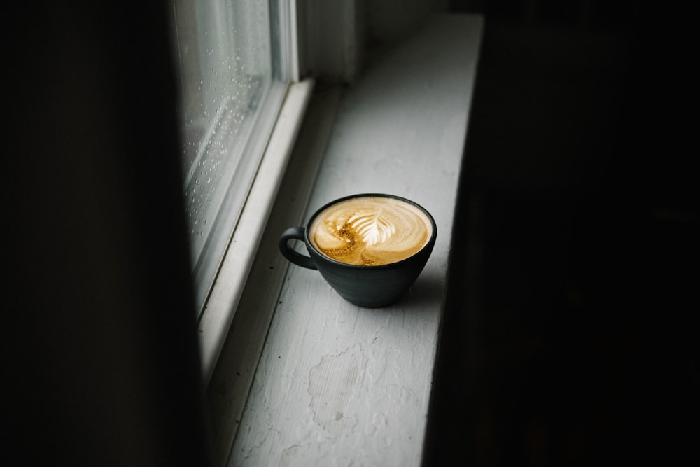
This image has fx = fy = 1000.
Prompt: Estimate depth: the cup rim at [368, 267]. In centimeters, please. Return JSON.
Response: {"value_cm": 73.4}

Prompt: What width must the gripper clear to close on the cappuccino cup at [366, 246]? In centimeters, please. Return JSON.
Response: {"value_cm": 8.6}

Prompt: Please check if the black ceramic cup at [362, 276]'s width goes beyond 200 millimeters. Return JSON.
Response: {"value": false}

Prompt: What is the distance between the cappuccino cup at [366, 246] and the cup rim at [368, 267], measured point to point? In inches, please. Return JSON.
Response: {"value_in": 1.5}

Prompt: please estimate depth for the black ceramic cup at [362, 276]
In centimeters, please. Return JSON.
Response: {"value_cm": 74.3}

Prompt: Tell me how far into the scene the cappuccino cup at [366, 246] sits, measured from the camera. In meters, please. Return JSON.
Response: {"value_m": 0.770}

